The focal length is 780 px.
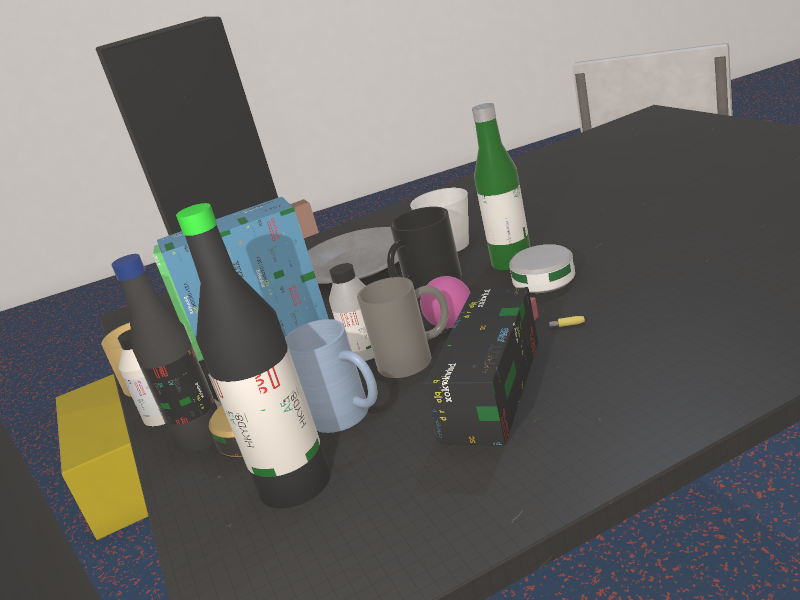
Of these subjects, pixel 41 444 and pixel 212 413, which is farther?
pixel 41 444

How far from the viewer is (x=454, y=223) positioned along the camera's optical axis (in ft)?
3.919

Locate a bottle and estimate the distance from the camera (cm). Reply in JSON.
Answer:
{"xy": [166, 359], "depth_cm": 84.1}

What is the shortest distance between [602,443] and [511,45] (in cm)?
390.8

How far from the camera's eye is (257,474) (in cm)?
75.4

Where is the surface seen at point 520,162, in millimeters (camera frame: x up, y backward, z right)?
(270, -1539, 237)

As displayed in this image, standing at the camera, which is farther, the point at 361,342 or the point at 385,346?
the point at 361,342

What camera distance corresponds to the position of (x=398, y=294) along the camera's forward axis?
0.950 m

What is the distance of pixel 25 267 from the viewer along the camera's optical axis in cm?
406.0

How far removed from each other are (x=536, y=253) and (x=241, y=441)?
1.665ft

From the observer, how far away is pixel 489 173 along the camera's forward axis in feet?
3.483

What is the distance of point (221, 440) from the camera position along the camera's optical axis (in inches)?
33.56

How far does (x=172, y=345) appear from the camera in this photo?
0.840 m

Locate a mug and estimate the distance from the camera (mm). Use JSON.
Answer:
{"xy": [331, 375], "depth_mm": 832}

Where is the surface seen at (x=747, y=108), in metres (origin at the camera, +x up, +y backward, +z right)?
(1.029, -4.203, 1.867)

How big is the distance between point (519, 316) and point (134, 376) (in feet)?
1.506

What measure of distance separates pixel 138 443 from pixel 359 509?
0.340 m

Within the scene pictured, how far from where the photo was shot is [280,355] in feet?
2.344
